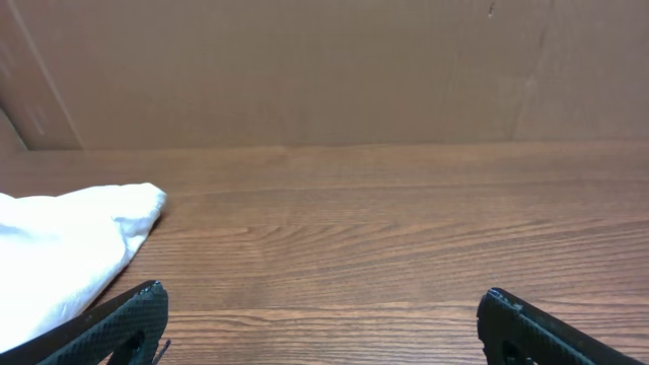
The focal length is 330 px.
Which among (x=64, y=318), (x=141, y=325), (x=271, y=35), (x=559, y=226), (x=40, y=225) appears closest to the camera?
(x=141, y=325)

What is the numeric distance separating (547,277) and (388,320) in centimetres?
17.3

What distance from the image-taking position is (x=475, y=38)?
0.53m

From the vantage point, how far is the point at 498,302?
0.284ft

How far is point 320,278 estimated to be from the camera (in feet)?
1.07

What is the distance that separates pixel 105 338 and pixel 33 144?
0.73m

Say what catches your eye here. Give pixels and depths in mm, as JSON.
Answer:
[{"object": "brown cardboard wall", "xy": [303, 70], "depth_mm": 544}]

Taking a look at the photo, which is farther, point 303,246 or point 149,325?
point 303,246

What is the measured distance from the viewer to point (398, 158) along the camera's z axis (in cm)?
56.3

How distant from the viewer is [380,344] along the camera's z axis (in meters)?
0.26

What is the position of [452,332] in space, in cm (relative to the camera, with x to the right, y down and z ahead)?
(10.6, 12.4, 27.3)

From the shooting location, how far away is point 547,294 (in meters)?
0.31

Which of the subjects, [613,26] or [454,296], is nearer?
[454,296]

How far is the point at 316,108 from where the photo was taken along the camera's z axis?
22.81 inches

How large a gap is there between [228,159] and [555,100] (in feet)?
1.94

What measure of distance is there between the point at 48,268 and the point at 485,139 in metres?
0.66

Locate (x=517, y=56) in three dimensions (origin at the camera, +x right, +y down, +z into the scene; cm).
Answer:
(32.0, -21.3, 54.5)

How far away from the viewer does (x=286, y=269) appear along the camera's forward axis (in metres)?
0.34
